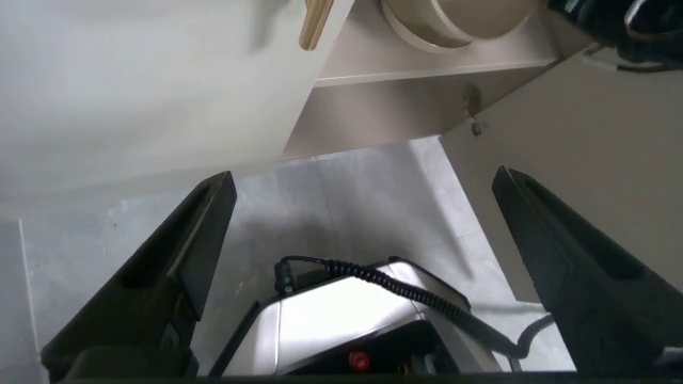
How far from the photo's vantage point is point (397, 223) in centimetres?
85.5

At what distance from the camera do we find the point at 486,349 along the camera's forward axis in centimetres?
59.1

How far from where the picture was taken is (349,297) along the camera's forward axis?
0.517m

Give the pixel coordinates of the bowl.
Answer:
(454,16)

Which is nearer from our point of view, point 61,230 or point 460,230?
point 61,230

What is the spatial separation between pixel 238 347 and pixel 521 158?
549mm

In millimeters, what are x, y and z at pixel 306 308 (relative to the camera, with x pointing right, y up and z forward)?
(-49, -161, 493)

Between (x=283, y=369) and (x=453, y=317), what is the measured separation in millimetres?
282

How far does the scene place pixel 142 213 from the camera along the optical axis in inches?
25.71

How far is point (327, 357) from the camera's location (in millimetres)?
501

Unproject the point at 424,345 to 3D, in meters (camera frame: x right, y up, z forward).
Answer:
(0.136, -0.244, 0.565)

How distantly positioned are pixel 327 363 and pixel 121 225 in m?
0.451

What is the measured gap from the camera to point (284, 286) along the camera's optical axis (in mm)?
521

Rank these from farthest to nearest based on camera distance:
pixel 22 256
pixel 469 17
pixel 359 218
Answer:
pixel 359 218
pixel 22 256
pixel 469 17

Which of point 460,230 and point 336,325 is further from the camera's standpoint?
point 460,230

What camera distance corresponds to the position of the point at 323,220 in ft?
2.589

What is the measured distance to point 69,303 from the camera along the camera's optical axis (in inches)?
23.67

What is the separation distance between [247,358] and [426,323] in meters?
0.283
